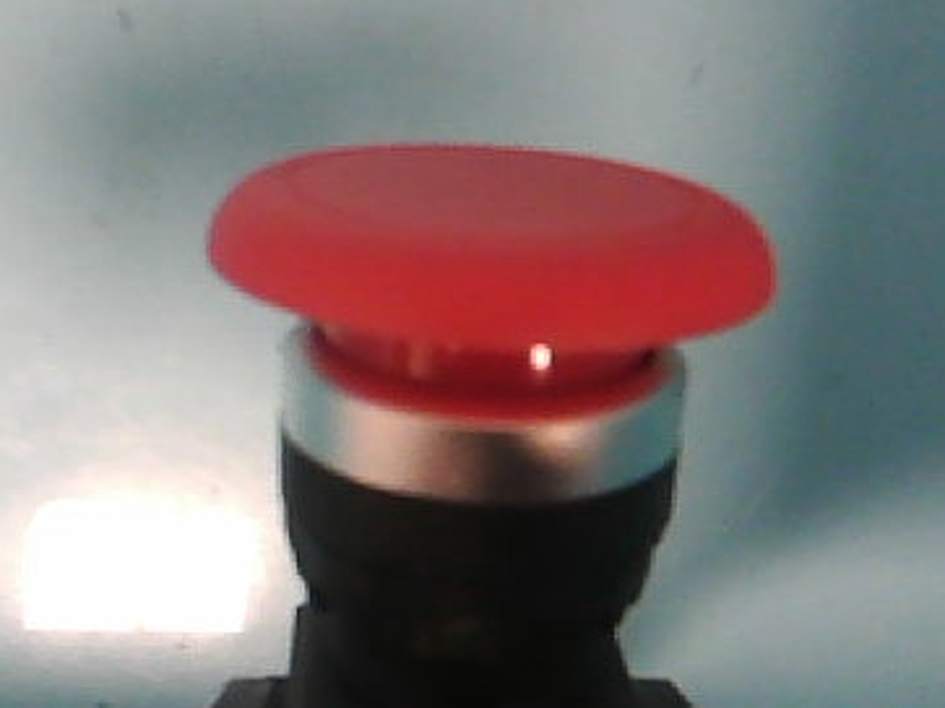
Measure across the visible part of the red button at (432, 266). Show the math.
True size ≈ 4.6 cm
Edge pixels: (217, 266), (771, 266)
Apparent size = 771 − 217 = 554 px
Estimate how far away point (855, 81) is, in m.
0.133
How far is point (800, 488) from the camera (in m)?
0.146
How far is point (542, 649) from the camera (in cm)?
9.5
